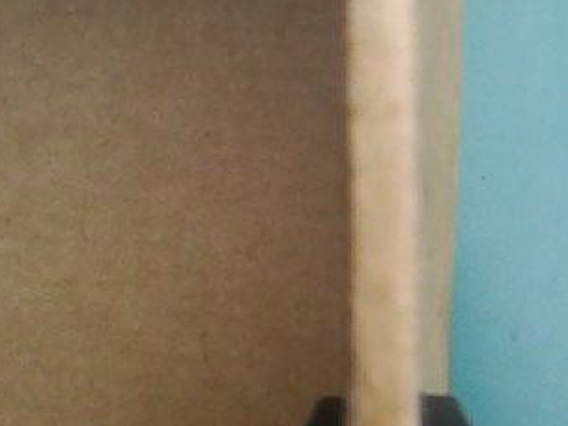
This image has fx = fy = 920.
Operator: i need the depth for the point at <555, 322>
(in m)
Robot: Approximately 0.333 metres.
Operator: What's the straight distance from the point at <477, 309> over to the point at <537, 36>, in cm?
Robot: I'd say 11.1 centimetres.
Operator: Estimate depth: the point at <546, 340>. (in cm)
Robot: It's about 33.2 centimetres away.
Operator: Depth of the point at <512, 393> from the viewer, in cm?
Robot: That's 33.0 centimetres.
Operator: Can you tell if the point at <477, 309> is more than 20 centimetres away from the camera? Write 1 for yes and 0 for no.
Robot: 1
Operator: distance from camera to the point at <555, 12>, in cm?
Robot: It's roughly 35.9 centimetres from the lens.
